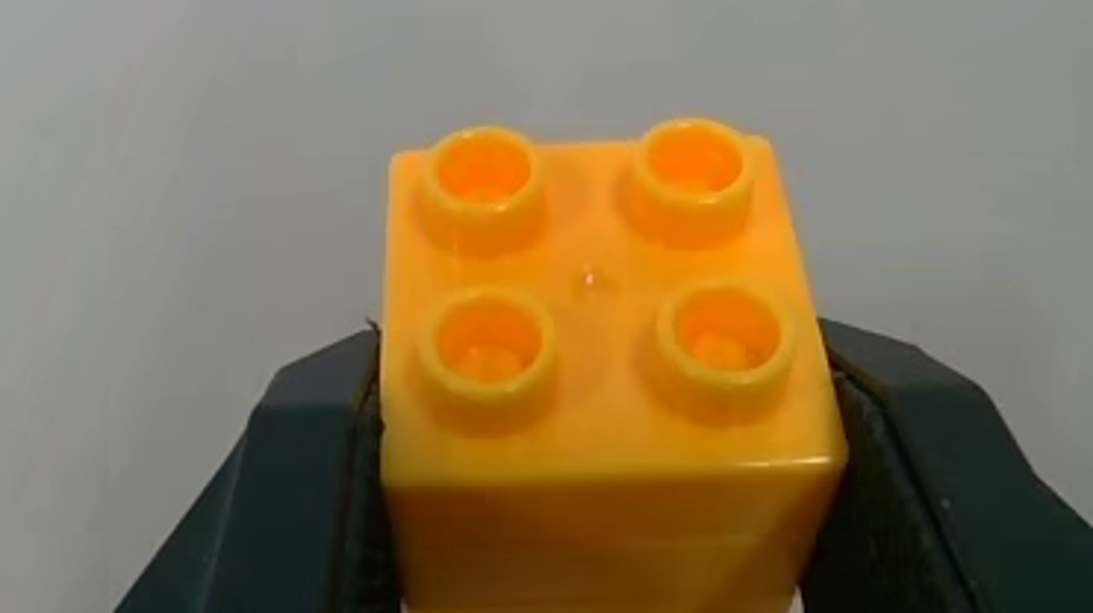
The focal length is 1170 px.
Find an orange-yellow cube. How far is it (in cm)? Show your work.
Position in the image: (614, 443)
Edge pixels: (385, 412), (832, 398)
Size in the image = sqrt((832 - 385)**2 + (412 - 398)**2) = 447 px
True size ~ 3.1 cm
Distance = focal length * true size / size in the image = 1170 * 3.1 / 447 = 8.1 cm
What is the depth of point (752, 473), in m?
0.077
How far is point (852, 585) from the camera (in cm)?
7.8
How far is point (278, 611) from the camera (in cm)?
6.4
